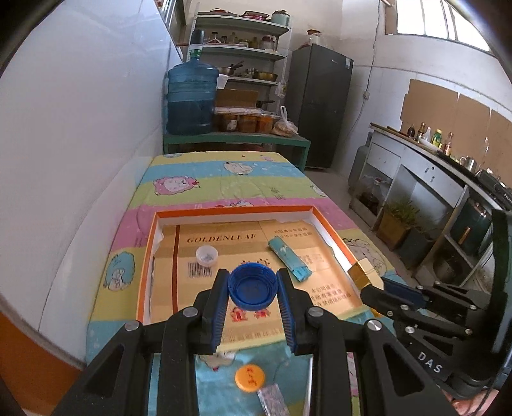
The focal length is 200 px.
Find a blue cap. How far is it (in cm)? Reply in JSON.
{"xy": [253, 282], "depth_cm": 12.2}
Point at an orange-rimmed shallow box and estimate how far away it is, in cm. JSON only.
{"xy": [240, 233], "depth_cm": 33.6}
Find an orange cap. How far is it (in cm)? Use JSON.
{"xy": [249, 377], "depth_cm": 14.8}
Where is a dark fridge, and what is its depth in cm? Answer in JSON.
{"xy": [320, 72], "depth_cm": 147.5}
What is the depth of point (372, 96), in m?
1.51
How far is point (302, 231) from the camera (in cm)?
35.7
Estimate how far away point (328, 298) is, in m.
0.24
